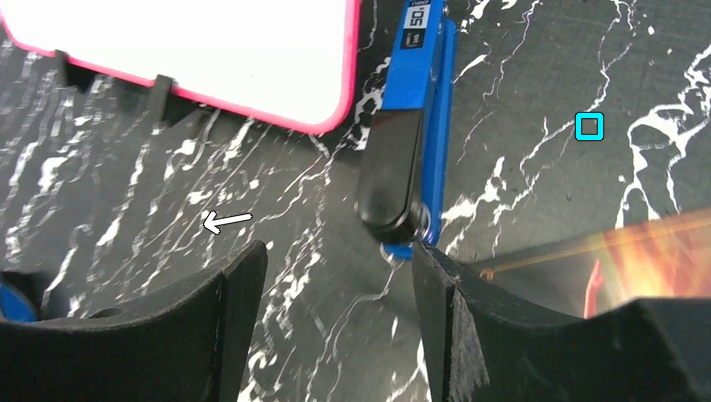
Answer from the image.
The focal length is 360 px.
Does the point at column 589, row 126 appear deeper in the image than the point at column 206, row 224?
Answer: No.
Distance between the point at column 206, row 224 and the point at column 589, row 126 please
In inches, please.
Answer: 10.3in.
